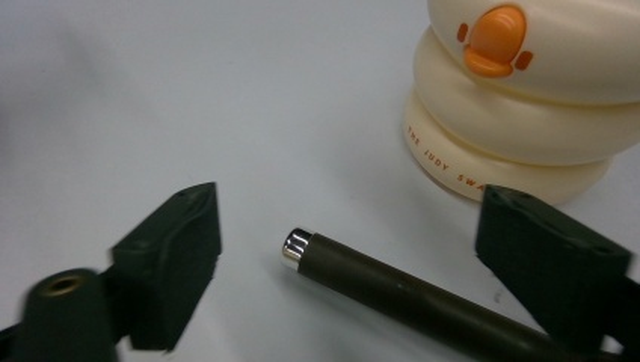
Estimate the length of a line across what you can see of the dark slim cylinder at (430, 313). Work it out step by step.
True span ≈ 1.8 cm
Opposite edges: (422, 332), (441, 289)
Apparent span = √((441 − 422)² + (332 − 289)²) = 47 px
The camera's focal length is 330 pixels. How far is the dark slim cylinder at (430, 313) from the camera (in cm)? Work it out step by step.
Distance from the camera = focal length × true span / apparent span = 330 × 1.8 / 47 = 12.6 cm
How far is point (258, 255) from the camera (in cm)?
15.6
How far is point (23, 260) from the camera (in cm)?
16.0
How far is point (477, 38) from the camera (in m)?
0.108
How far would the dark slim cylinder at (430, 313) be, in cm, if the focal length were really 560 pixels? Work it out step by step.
Distance from the camera = focal length × true span / apparent span = 560 × 1.8 / 47 = 21.4 cm
